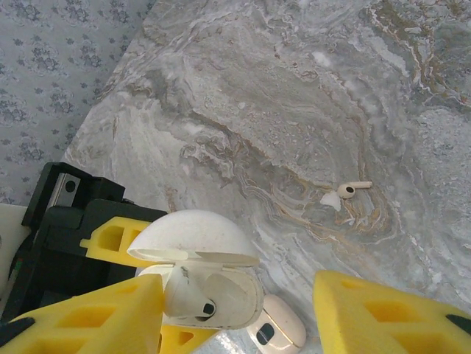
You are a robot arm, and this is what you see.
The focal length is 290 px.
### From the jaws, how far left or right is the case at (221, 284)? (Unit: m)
The off-center distance of the case at (221, 284) from the gripper centerline is 0.006 meters to the left.

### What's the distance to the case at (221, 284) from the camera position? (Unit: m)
The case at (221, 284) lies at roughly 0.102 meters from the camera.

